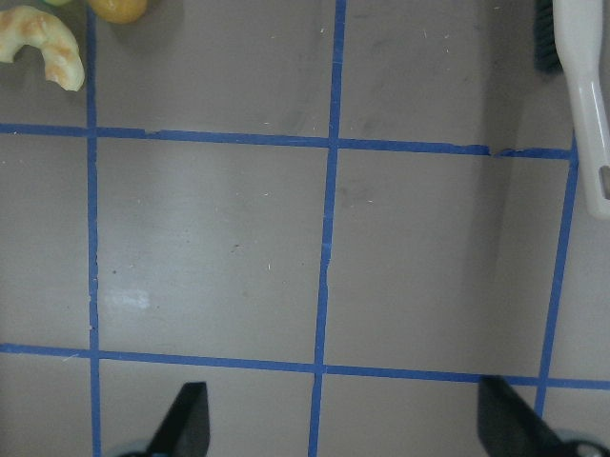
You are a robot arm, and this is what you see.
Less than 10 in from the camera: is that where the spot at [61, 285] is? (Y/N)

N

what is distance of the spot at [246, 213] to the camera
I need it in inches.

17.8 in

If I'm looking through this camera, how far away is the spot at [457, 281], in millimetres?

456 mm

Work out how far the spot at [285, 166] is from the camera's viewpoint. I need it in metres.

0.445 m

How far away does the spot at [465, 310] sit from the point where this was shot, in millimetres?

460 mm

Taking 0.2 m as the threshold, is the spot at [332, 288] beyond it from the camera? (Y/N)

Y

